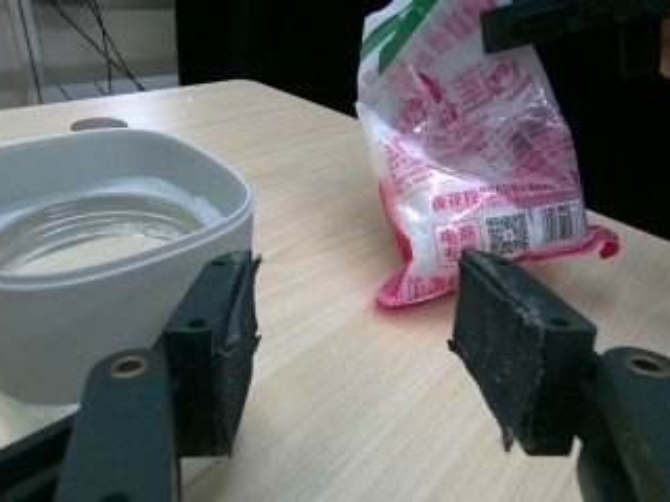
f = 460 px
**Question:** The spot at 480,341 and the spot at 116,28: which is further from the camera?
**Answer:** The spot at 116,28.

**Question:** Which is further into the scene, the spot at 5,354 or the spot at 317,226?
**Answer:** The spot at 317,226.

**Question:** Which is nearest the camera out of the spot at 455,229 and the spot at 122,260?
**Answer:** The spot at 122,260.

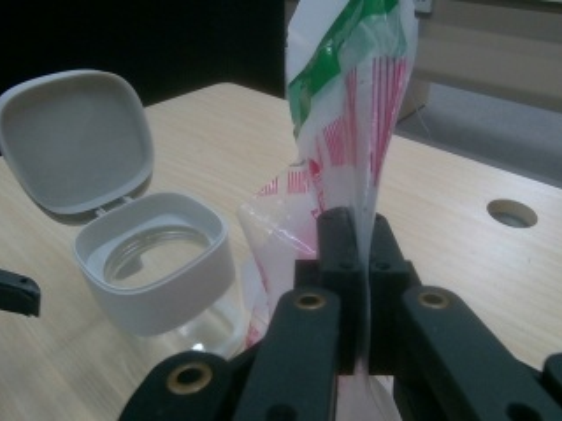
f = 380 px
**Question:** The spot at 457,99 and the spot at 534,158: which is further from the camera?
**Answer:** The spot at 457,99.

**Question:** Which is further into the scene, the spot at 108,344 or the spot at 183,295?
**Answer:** The spot at 108,344.

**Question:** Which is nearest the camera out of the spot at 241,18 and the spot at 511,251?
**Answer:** The spot at 511,251.

